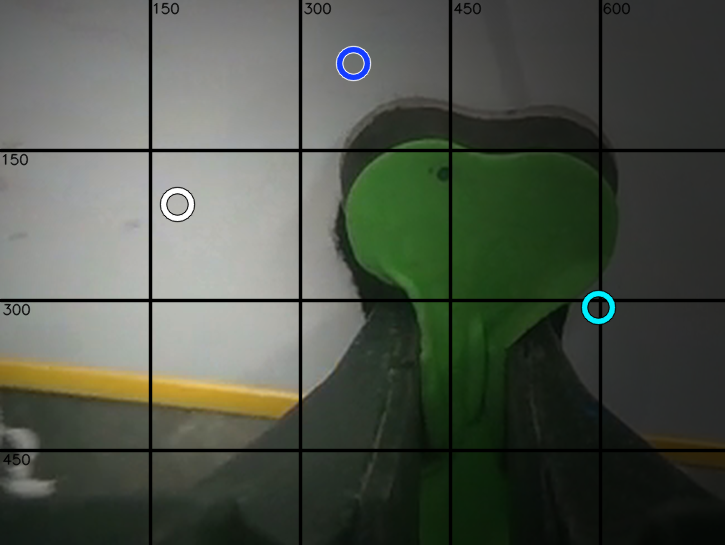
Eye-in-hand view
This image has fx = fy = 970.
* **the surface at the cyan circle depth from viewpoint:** 14.9 cm.
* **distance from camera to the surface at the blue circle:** 13.2 cm.
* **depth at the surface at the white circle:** 14.8 cm.
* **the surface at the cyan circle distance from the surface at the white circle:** 6.6 cm.
